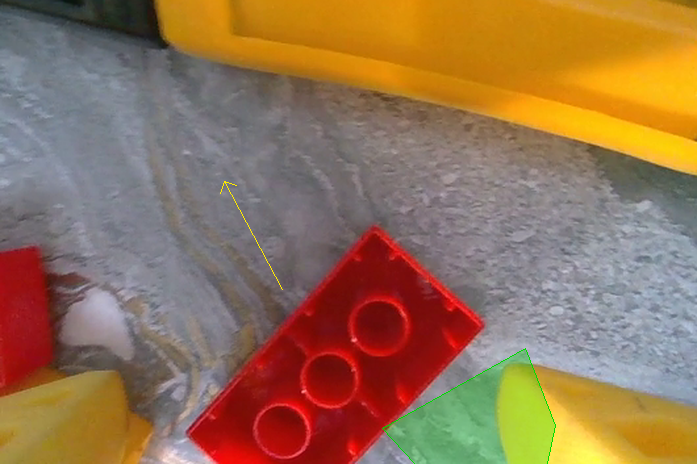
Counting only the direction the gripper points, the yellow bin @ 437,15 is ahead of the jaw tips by 2.4 centimetres.
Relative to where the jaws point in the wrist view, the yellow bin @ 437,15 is 6.3 centimetres up.
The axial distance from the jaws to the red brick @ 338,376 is 1.7 centimetres.
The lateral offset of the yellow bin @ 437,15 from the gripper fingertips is 2.1 centimetres right.
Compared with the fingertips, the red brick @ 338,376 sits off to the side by 0.6 centimetres right.
